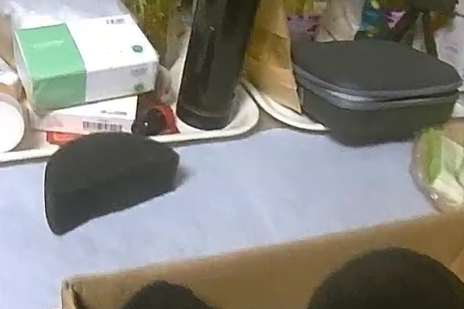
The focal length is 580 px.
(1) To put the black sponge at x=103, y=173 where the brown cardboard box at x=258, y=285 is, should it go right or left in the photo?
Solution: right
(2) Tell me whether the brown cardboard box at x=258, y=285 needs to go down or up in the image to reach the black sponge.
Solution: up
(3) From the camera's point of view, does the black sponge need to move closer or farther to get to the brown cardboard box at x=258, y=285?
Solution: closer
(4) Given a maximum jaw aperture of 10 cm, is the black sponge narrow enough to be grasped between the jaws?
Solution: yes
